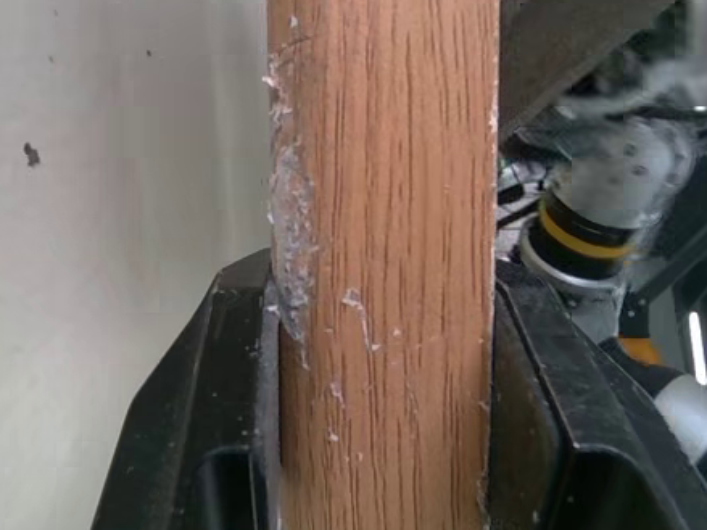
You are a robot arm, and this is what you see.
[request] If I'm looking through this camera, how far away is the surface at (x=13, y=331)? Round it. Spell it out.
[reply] thirteen centimetres
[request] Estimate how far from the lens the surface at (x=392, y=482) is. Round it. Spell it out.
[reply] eight centimetres
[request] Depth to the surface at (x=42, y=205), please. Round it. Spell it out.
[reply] fourteen centimetres
